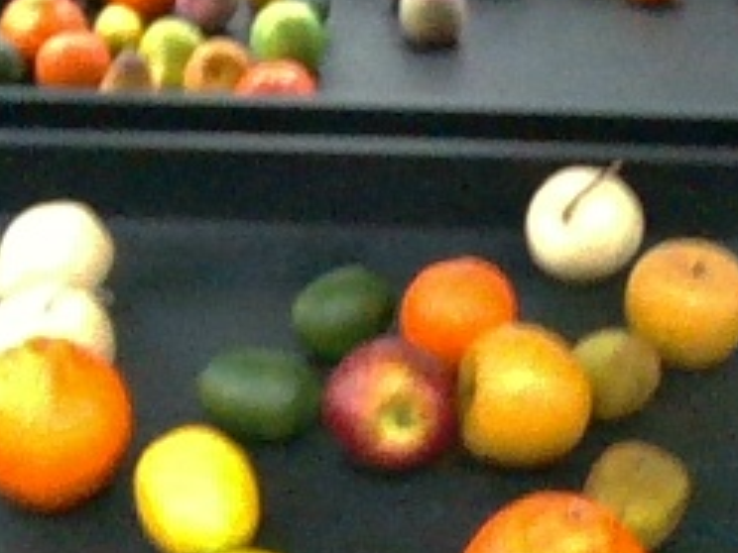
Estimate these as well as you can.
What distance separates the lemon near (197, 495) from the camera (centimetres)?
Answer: Its depth is about 65.7 centimetres.
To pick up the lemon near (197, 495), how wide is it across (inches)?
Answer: I'd say 2.7 inches.
